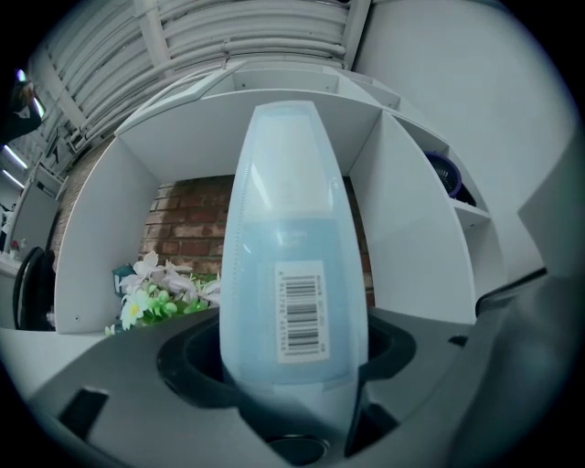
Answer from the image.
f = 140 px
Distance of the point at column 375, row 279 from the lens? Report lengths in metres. Close to 0.310 metres.
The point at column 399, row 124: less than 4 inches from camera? Nope
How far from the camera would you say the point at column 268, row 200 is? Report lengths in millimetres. 84 millimetres.
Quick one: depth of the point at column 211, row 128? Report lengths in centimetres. The point at column 211, row 128 sits about 26.2 centimetres away.
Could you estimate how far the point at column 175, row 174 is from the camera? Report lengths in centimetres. About 37.7 centimetres from the camera.
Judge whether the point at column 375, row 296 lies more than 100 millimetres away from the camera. Yep
